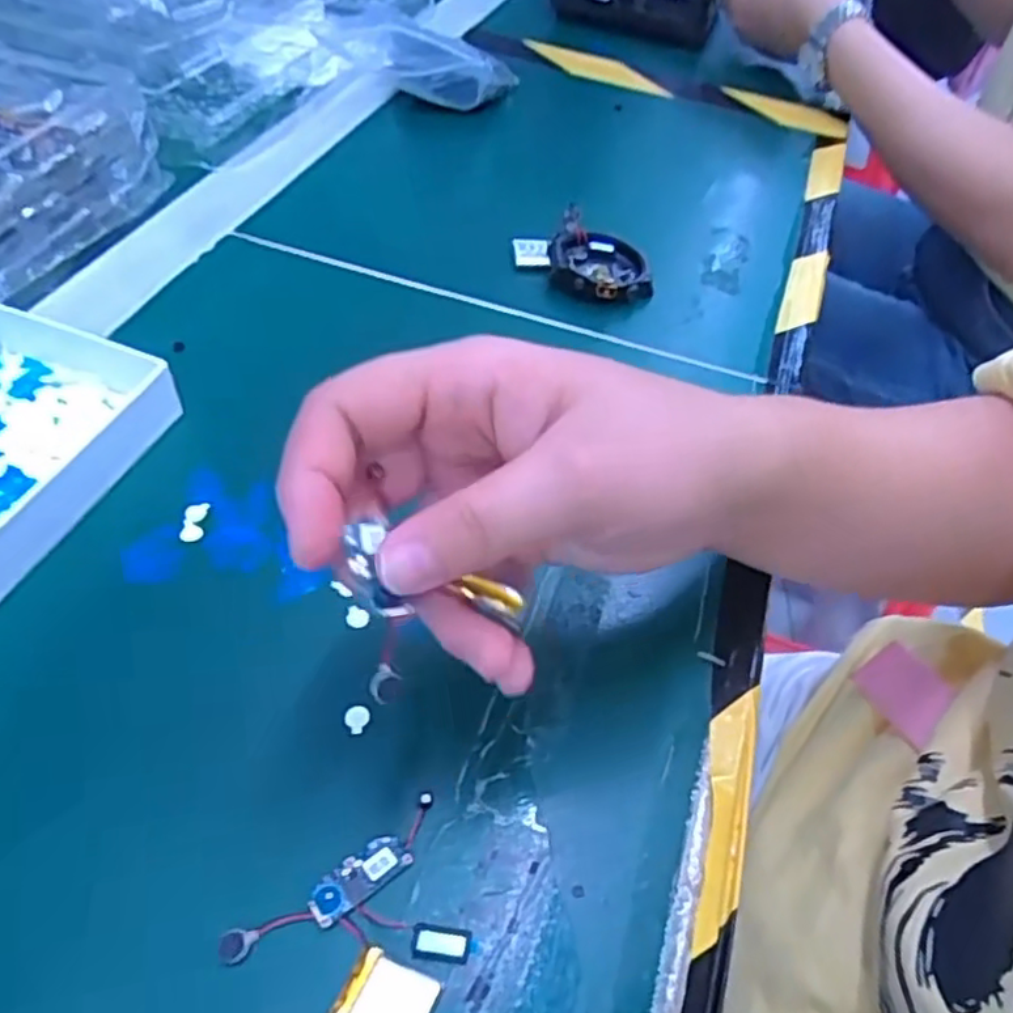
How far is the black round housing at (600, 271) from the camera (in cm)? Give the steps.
Endpoints: (549, 260), (652, 276)
Physical size ≈ 5.5 cm
Size in pixels = √((652 - 549)² + (276 - 260)²) = 104 px
Focal length ≈ 790 px
Distance from the camera = focal length × physical size / size in pixels = 790 × 5.5 / 104 = 41.8 cm
